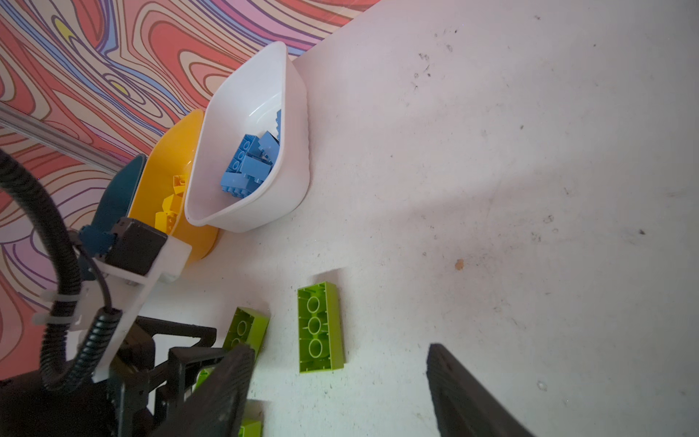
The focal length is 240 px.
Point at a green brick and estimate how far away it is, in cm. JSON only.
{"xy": [321, 355], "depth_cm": 19.3}
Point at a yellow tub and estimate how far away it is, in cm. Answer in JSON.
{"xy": [171, 158], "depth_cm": 47.1}
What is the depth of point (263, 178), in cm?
29.3
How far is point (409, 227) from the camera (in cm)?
21.6
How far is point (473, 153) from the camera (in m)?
0.210
